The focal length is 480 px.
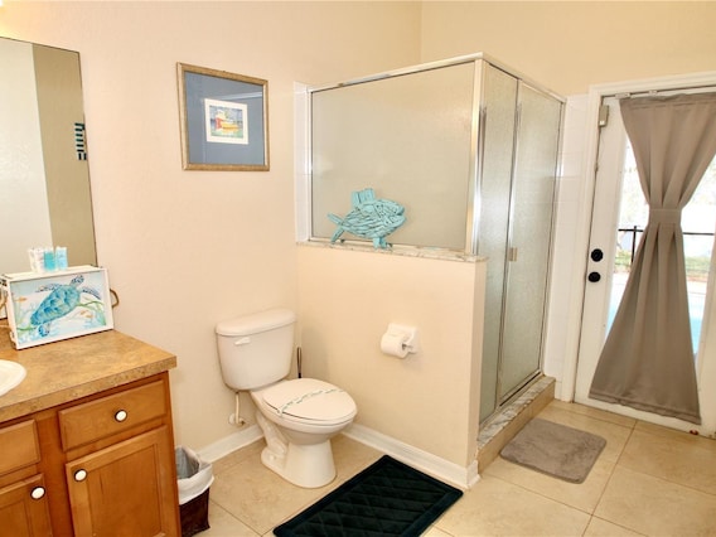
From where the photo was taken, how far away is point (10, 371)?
4.66 feet

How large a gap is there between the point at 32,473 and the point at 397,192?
1824 millimetres

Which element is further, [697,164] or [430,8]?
[430,8]

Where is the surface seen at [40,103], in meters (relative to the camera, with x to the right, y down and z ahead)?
(-1.15, -0.60, 1.70)

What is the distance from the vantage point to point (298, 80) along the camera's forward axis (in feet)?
8.54

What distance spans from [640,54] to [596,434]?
7.08ft

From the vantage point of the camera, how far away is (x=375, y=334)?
2.50m

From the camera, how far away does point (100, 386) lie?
4.53ft

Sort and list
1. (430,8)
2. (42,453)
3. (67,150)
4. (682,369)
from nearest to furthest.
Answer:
(42,453), (67,150), (682,369), (430,8)

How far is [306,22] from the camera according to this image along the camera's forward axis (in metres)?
2.61

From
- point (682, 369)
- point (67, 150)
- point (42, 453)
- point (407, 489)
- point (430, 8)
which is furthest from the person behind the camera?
point (430, 8)

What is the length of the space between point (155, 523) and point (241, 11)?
7.28ft

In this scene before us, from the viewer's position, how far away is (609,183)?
2913mm

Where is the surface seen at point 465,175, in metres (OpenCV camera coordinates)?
(0.48, -0.42, 2.16)

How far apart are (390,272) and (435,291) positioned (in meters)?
0.26

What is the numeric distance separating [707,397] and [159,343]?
298 cm

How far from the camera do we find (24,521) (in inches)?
50.5

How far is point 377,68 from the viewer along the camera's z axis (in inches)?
123

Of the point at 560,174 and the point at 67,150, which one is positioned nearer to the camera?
the point at 67,150

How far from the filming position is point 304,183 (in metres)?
2.73

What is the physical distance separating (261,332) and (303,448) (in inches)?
23.2

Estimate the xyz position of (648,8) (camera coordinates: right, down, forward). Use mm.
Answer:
(1570, -1408, 2640)
